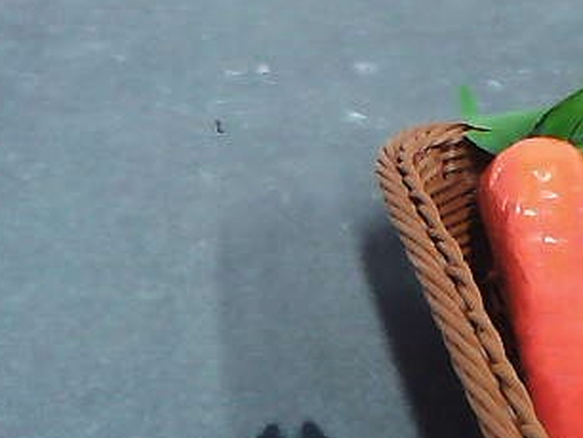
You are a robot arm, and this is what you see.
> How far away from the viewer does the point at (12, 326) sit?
Approximately 32.9 centimetres.
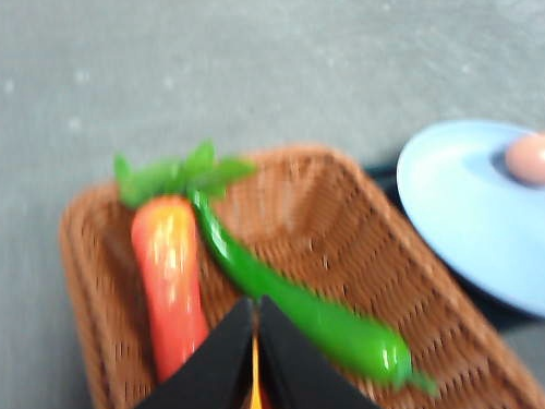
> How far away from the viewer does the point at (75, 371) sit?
Approximately 29.1 centimetres.
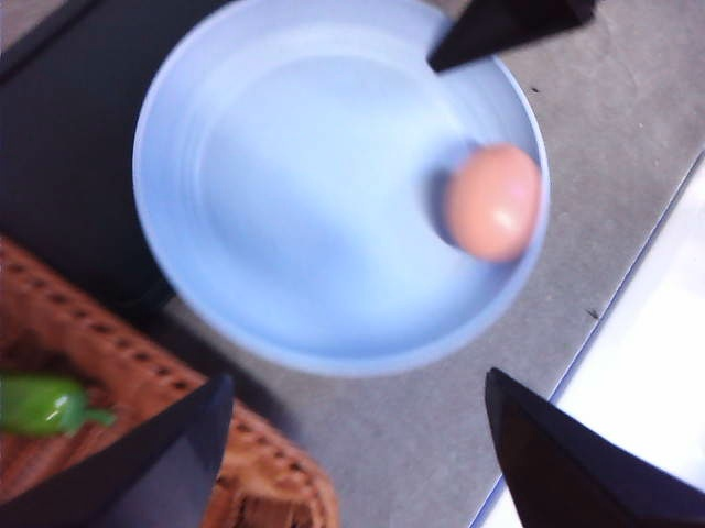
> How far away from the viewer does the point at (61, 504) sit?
Approximately 7.1 centimetres.
